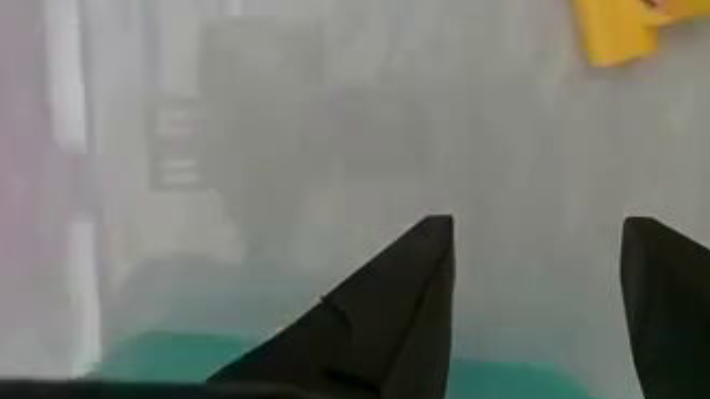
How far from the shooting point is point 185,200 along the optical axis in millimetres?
240

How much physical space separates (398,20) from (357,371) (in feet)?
0.615

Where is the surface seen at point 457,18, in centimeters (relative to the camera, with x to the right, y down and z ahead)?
(3.5, -6.3, 23.7)

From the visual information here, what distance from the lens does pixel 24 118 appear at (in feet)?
0.756

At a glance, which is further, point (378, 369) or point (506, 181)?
point (506, 181)

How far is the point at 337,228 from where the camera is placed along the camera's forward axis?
0.247 m

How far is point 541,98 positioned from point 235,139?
0.107m

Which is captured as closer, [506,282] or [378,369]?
[378,369]

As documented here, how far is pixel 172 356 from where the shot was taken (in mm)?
249

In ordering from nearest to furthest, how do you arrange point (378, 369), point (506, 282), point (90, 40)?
point (378, 369) → point (90, 40) → point (506, 282)

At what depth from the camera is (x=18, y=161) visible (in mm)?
233

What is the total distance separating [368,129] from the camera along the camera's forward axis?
241 mm

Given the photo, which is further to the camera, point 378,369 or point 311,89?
point 311,89

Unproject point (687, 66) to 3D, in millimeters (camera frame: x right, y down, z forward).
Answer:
(126, -50, 249)

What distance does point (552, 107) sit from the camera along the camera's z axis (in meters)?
0.247

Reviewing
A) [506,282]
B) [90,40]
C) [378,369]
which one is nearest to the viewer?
[378,369]

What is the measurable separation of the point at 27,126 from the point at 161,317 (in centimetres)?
7.4

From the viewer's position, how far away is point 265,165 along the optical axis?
0.240 m

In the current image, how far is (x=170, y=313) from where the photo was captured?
0.247 metres

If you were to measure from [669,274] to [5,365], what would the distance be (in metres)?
0.224

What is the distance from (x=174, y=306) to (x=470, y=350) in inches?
4.10

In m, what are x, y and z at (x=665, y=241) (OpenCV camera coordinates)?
(0.041, 0.006, 0.090)

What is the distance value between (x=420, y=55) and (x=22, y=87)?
0.409 ft
